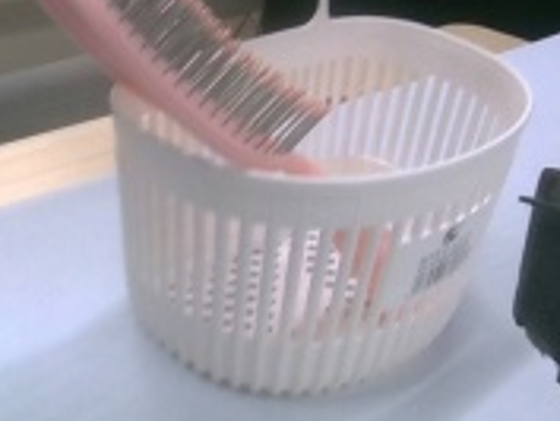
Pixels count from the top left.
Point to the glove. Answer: I don't see the glove anywhere in the frame.
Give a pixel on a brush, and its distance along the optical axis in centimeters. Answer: (153, 33), 18.4 cm
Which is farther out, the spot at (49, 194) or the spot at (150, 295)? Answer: The spot at (49, 194) is deeper.
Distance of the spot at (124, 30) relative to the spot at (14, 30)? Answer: Just about 141.7 cm.
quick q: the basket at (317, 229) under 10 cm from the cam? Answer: nope
